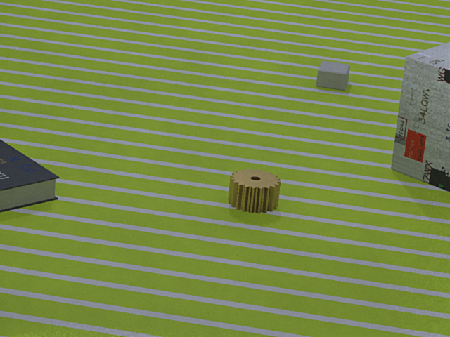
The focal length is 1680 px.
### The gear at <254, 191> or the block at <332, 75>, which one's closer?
the gear

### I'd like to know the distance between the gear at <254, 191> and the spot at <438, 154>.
0.5 feet

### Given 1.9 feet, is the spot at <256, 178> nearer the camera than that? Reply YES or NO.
NO

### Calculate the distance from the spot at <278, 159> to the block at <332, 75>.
0.6 feet

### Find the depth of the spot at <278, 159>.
4.1 feet

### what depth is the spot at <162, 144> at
4.1 feet

